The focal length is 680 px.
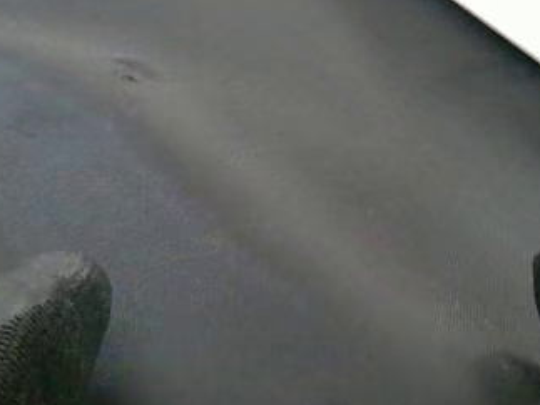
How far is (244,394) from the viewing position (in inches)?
4.16

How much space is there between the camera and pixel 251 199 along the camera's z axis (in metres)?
0.13

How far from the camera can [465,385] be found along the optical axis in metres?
0.11

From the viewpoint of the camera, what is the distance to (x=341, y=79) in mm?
172

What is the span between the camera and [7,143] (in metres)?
0.14

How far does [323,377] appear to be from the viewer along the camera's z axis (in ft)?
0.36

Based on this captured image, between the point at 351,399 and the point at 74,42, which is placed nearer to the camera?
the point at 351,399

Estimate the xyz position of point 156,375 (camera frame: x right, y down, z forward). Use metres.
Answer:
(-0.018, 0.027, 0.106)

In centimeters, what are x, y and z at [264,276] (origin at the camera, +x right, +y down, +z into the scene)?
(-0.1, 1.3, 12.2)

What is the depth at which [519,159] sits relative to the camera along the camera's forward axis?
155mm

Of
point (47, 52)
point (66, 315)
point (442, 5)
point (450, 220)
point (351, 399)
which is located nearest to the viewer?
point (66, 315)

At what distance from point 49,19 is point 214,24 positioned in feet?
0.14

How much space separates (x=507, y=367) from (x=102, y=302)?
2.60 inches

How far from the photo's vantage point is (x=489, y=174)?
0.492 ft

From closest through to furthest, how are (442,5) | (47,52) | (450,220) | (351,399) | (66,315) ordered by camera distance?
(66,315) < (351,399) < (450,220) < (47,52) < (442,5)

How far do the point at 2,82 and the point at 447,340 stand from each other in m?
0.11

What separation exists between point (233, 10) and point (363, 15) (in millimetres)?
37

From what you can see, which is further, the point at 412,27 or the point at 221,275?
the point at 412,27

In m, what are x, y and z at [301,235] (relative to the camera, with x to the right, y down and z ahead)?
(0.006, 0.006, 0.129)

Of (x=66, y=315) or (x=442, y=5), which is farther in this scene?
(x=442, y=5)

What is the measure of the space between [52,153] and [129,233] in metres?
0.03

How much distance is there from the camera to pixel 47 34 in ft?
0.57

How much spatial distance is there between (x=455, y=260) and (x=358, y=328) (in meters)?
0.03
